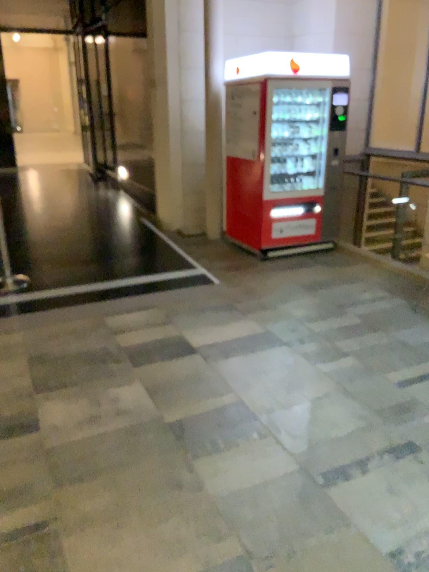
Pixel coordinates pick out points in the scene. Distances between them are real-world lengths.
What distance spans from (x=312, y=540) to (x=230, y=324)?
199 cm

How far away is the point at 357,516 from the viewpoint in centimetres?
195

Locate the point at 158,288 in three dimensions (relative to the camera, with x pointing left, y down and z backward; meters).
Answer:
(0.50, 0.08, -4.39)

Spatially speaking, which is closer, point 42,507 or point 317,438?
point 42,507

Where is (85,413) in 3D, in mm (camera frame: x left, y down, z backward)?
(695, 722, -2625)

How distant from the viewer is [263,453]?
231cm

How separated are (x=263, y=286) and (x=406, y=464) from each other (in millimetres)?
2430

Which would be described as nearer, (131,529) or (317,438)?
(131,529)

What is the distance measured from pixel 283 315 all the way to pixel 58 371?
1757 millimetres

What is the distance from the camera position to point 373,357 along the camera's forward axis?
10.4 ft

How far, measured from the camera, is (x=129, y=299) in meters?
4.17

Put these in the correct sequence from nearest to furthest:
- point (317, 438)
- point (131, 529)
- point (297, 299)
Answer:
1. point (131, 529)
2. point (317, 438)
3. point (297, 299)

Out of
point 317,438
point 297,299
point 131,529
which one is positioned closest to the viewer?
point 131,529

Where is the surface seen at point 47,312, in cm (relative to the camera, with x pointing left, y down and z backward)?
(135, 27, -393)

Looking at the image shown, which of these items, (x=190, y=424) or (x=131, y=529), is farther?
(x=190, y=424)

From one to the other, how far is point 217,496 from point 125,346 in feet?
5.03

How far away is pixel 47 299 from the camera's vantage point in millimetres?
4148

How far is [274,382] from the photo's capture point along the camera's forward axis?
291 centimetres

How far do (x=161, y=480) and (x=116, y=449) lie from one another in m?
0.32

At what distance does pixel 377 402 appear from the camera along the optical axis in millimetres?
2695

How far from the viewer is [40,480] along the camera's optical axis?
2148 millimetres

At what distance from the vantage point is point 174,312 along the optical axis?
3900mm

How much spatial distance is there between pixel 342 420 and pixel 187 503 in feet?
3.15
